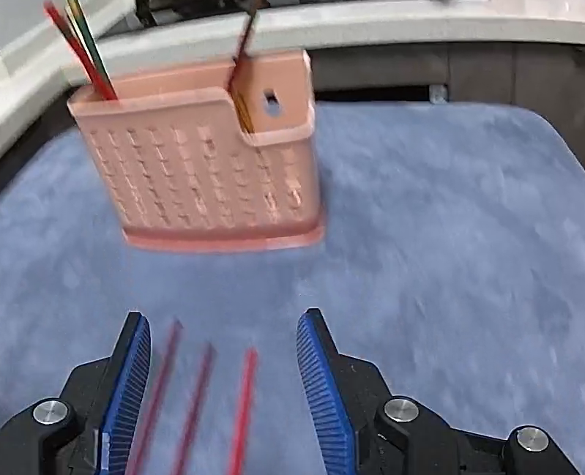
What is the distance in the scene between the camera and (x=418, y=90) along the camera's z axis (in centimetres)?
71.9

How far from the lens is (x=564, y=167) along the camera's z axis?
16.39 inches

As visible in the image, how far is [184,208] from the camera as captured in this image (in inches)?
14.43

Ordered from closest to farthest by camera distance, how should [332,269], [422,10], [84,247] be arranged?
[332,269]
[84,247]
[422,10]

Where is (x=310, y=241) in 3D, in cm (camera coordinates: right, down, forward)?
(1.6, 0.4, 38.6)

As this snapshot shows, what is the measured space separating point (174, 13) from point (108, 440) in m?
0.910

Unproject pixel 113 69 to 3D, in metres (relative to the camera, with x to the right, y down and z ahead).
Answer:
(-0.307, -0.295, 0.709)

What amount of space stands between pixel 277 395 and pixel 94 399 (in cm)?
22.1

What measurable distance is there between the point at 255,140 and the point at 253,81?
2.45 inches

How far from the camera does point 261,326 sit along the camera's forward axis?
1.079ft

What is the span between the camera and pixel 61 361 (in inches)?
12.39

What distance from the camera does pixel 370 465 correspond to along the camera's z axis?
0.234ft

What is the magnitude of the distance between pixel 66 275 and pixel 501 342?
14.67 inches

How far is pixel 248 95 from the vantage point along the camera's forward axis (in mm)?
356

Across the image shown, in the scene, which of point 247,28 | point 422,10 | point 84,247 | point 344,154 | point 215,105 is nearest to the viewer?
point 215,105

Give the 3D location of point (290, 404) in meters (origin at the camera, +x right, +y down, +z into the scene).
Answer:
(0.001, 0.108, 0.281)

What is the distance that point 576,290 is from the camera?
310mm

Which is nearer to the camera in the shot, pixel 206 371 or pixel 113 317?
pixel 206 371

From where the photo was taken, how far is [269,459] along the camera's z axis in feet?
0.836

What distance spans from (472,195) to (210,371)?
0.280 metres

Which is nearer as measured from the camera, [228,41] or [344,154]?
[344,154]

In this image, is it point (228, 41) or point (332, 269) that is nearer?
point (332, 269)

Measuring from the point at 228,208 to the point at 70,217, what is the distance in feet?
0.683
